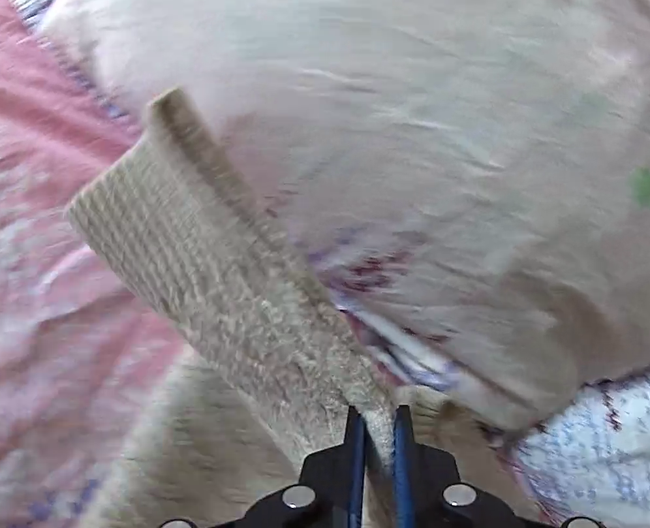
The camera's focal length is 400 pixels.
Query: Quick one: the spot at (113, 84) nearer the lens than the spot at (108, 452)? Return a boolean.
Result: false
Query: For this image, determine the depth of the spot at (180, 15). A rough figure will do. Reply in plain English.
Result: Close to 0.17 m.
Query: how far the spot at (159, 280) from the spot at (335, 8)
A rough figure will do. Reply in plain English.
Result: I'd say 0.14 m.
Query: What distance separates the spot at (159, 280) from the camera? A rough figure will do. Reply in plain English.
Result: 0.11 m or so.
